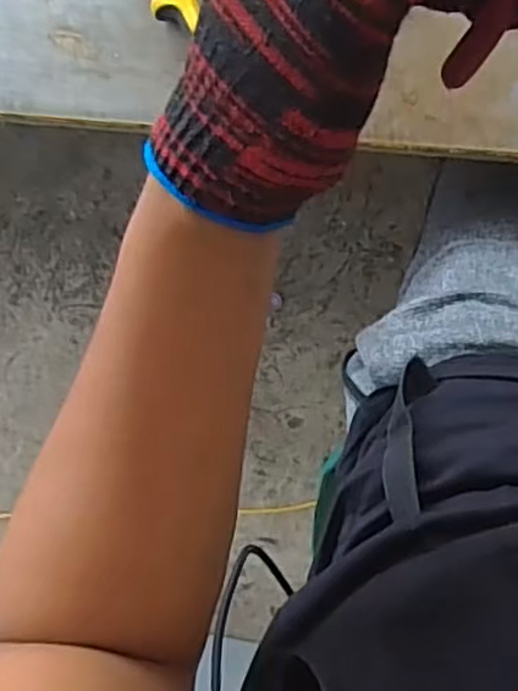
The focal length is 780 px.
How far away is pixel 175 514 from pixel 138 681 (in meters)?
0.065

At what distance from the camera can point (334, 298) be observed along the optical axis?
1295mm

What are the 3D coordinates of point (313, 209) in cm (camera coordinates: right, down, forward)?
(9.3, -22.3, 128.3)

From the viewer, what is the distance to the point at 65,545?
0.997 feet

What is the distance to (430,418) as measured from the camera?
1.532 ft

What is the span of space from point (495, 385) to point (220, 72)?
0.319 m

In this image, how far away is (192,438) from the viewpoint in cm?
30.1

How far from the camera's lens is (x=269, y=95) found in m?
0.221

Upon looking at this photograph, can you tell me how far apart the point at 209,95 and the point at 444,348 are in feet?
0.997

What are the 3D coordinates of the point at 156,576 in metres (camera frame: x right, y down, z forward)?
(-0.039, 0.090, 0.310)

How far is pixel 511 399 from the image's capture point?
0.474m

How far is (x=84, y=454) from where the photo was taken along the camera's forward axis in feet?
0.989

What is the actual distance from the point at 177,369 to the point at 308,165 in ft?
0.301

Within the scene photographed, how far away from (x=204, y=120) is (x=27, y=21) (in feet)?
1.295

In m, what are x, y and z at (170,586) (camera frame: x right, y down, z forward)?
(-0.034, 0.097, 0.319)

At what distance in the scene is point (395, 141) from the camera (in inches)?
20.48

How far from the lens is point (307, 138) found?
22.7 centimetres
